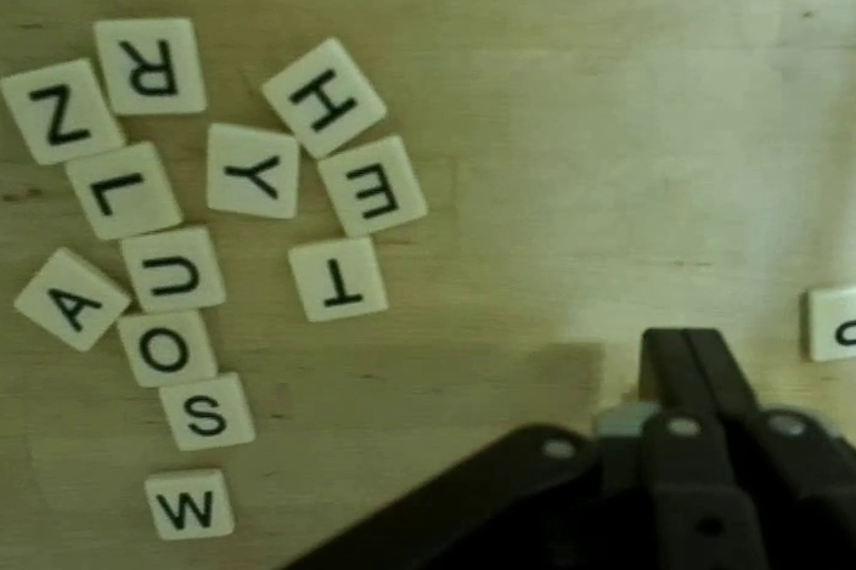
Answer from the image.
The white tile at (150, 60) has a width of 1.9 cm.
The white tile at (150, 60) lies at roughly 17.8 cm from the camera.
